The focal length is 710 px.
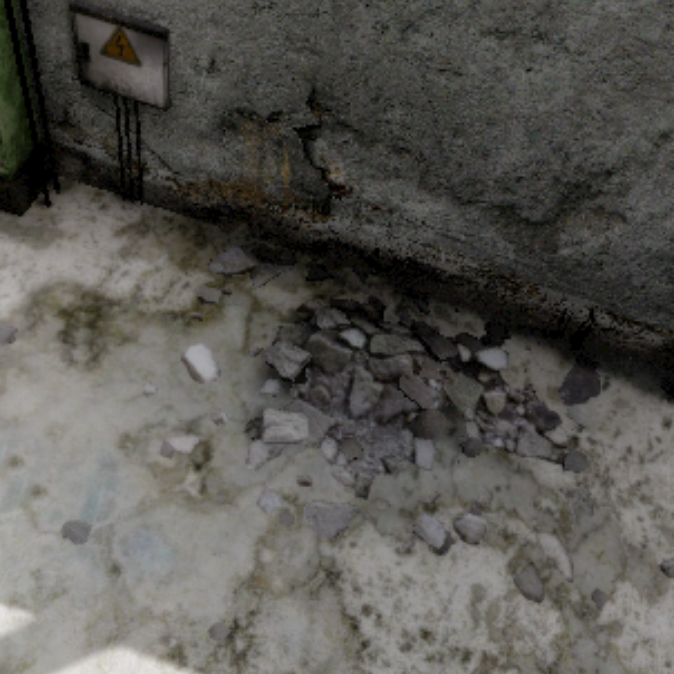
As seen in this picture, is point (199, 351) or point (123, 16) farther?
point (199, 351)

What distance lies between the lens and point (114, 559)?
158 inches

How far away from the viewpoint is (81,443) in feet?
14.2

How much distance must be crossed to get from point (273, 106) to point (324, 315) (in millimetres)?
1471

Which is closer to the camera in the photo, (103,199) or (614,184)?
(614,184)

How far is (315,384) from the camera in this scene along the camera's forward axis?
477 cm

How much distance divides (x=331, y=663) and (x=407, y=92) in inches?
127

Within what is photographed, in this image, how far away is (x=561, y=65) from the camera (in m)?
3.82

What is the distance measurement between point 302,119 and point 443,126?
892mm

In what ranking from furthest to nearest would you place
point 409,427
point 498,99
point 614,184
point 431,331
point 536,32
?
point 431,331
point 409,427
point 614,184
point 498,99
point 536,32

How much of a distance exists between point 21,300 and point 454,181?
3036 mm

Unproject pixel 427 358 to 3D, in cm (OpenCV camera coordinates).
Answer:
(60, 13, 495)

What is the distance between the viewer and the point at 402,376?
188 inches

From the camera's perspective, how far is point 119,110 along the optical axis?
478 cm

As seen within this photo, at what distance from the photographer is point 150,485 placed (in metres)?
4.28

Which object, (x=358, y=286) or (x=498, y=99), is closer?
(x=498, y=99)

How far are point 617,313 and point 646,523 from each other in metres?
1.42

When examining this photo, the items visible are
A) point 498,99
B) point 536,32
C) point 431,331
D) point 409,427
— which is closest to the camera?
point 536,32

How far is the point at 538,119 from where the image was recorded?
162 inches

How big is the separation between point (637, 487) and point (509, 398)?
38.7 inches

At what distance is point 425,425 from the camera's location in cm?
478

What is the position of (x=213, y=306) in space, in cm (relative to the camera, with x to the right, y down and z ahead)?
(-90, -23, 508)

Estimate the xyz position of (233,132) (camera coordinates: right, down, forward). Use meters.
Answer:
(-0.71, -1.39, 4.72)
